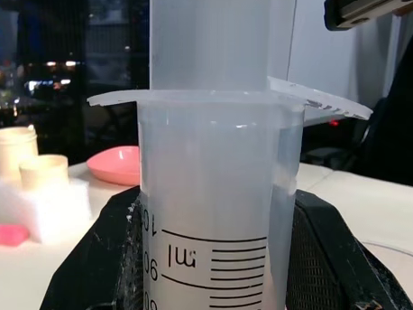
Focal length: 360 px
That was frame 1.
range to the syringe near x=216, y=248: 7.2 centimeters
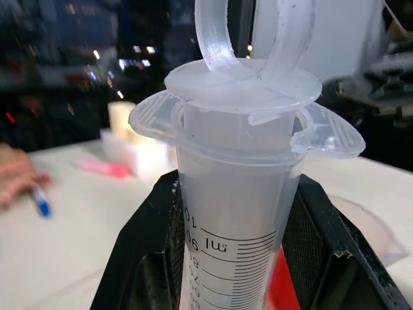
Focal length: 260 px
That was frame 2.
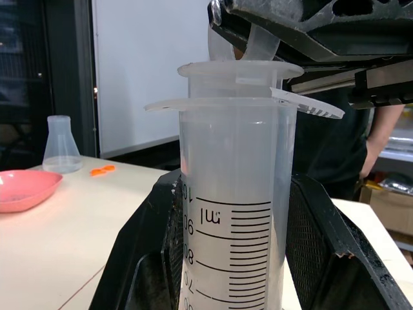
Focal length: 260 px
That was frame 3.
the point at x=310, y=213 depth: 7.0 centimeters
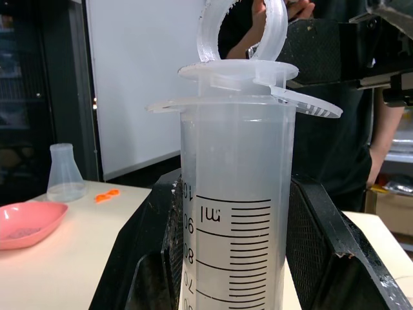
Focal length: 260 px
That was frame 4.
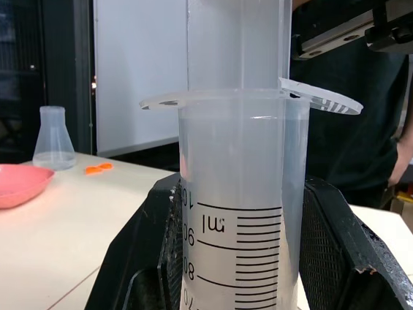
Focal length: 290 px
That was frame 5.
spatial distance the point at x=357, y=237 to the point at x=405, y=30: 8.4 centimeters
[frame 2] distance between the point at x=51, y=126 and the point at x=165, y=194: 102.0 centimeters
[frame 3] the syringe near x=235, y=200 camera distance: 7.6 centimeters
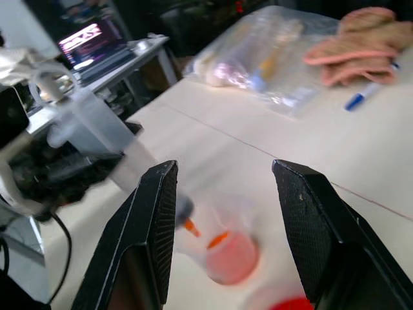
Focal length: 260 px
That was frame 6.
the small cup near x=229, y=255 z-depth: 26.7 centimeters
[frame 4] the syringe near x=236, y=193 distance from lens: 7.5 centimeters
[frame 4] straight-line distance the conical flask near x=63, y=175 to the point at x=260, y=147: 67.0 centimeters
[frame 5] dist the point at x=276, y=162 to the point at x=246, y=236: 2.1 centimeters
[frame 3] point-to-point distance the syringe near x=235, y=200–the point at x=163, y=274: 2.9 centimeters
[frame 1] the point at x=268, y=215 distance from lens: 7.4 centimeters
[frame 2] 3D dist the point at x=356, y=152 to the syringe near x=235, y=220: 3.7 centimeters
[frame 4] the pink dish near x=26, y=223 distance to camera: 49.9 centimeters
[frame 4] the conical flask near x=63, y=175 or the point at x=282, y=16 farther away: The conical flask near x=63, y=175
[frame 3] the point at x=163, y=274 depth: 6.3 centimeters
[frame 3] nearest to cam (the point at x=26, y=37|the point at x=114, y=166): The point at x=114, y=166
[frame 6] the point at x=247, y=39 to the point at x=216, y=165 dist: 39.1 centimeters
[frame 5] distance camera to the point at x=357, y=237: 6.3 centimeters
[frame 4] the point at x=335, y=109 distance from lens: 7.7 centimeters
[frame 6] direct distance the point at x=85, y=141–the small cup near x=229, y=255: 18.5 centimeters
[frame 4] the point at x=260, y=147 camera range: 7.4 centimeters
